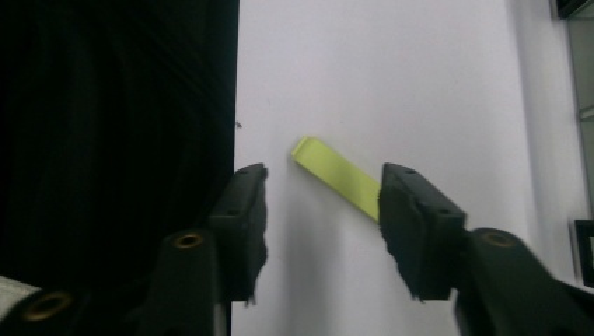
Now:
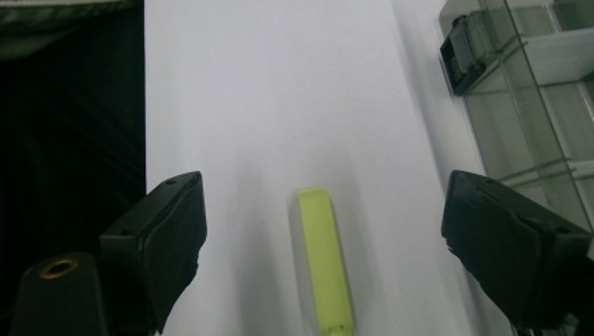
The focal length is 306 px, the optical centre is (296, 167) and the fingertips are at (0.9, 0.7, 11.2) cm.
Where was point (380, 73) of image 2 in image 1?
out of view
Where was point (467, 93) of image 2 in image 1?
[571, 16]
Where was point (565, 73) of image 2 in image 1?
out of view
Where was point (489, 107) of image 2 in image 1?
[591, 32]
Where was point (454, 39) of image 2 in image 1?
out of view
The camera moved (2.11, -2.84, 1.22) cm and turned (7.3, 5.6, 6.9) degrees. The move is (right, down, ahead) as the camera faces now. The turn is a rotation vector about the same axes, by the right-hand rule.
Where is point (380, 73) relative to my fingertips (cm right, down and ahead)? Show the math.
Match in image 1: out of view, so can't triangulate
Depth by eye ≈ 15.3 cm
Right of the camera = (x − centre x) × depth ÷ focal length = (380 − 296) × 15.3 ÷ 306 = 4.2 cm
Down from the camera = (y − centre y) × depth ÷ focal length = (73 − 167) × 15.3 ÷ 306 = -4.7 cm
From the fingertips = (right, down, depth) − fingertips = (4.2, -4.7, 15.3) − (0.9, 0.7, 11.2) = (3.3, -5.4, 4.1) cm
Between the fingers? no
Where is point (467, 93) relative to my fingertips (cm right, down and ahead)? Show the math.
Match in image 1: (571, 16)
Lens distortion: small
With the camera's turn undone = (571, 16) rotated by (-7.3, -5.6, -6.9) degrees = (494, 45)
Parallax in y = 45 − 93 = -48 px
Pixels from centre = 45 − 167 = -122 px
Depth = (focal length × move down − pixels from centre × move ahead) ÷ parallax = (306 × (-2.84) − (-122) × 1.22) ÷ (-48) = (-869.04 − (-148.84)) ÷ (-48) = -720.2 ÷ (-48) = 15.0 cm
Right of the camera = (x − centre x) × depth ÷ focal length = (467 − 296) × 15.0 ÷ 306 = 8.4 cm
Down from the camera = (y − centre y) × depth ÷ focal length = (93 − 167) × 15.0 ÷ 306 = -3.6 cm
From the fingertips = (right, down, depth) − fingertips = (8.4, -3.6, 15.0) − (0.9, 0.7, 11.2) = (7.5, -4.3, 3.8) cm
Between the fingers? no
